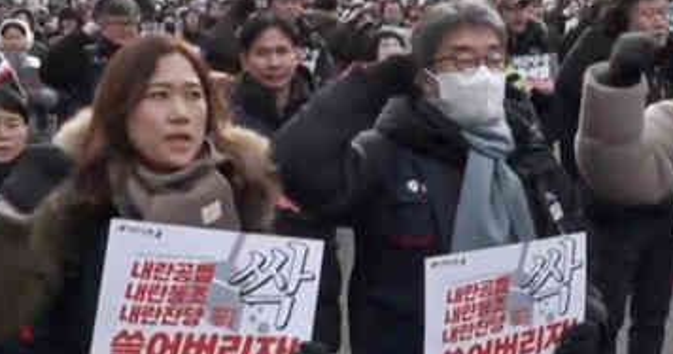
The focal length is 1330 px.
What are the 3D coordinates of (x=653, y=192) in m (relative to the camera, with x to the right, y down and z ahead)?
(0.89, 0.04, 3.71)

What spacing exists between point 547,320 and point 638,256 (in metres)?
2.23

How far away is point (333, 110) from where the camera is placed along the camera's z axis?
11.1ft

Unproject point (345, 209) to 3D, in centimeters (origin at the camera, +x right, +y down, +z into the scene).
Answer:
(2, 8, 333)

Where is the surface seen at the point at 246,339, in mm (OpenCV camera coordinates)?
(-204, 371, 3079)

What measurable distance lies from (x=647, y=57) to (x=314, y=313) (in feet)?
3.70

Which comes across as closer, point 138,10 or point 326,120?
point 326,120

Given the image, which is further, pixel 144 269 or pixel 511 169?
pixel 511 169

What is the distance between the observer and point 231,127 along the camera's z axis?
3167 mm

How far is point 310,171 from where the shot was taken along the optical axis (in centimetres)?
332

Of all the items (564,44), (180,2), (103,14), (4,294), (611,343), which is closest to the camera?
(4,294)

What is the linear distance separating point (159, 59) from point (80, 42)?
5.29 meters

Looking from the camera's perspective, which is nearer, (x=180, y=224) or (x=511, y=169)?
(x=180, y=224)

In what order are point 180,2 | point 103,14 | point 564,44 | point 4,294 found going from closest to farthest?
point 4,294, point 103,14, point 564,44, point 180,2

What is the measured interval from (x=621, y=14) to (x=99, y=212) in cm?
358

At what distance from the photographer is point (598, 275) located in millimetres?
5545

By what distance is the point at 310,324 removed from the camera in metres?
3.18

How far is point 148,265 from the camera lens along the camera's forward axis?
2930 mm

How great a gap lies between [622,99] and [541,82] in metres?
5.71

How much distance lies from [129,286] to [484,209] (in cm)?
91

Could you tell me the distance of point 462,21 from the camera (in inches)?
135

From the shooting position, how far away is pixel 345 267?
8874 mm

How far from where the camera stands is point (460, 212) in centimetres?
332
